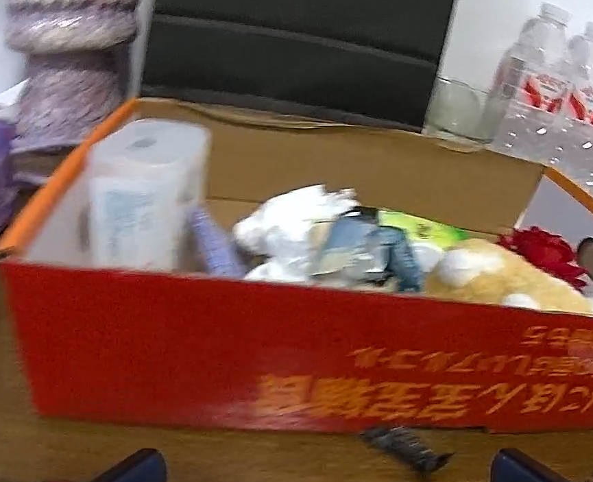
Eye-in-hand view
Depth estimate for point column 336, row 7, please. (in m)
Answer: Roughly 0.403 m.
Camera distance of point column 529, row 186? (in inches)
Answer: Roughly 15.3 in.
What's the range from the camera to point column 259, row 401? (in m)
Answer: Roughly 0.174 m.
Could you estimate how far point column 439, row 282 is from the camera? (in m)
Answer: Roughly 0.244 m.
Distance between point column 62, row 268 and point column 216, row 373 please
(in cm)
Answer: Roughly 6.1 cm.
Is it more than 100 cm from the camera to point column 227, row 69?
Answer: No.
